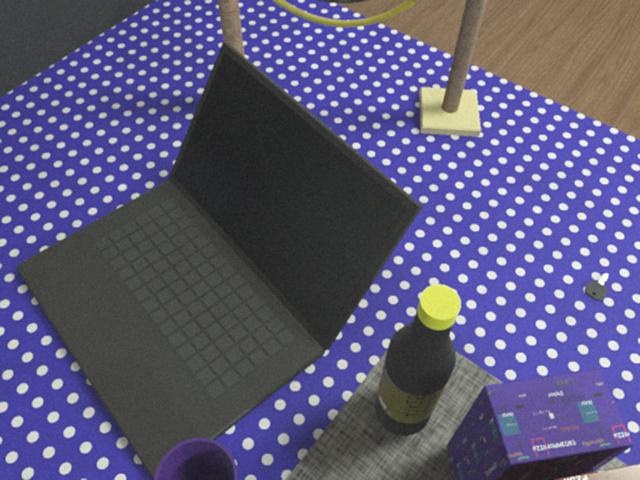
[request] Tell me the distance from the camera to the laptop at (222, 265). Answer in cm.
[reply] 72.1
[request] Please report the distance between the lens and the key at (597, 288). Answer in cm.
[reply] 71.9
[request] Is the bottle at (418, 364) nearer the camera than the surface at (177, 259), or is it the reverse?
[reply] bottle at (418, 364)
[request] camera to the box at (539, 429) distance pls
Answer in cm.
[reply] 45.5
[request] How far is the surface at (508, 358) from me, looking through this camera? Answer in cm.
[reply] 66.8
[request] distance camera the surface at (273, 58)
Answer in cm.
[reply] 96.8
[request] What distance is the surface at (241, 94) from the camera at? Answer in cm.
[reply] 69.9
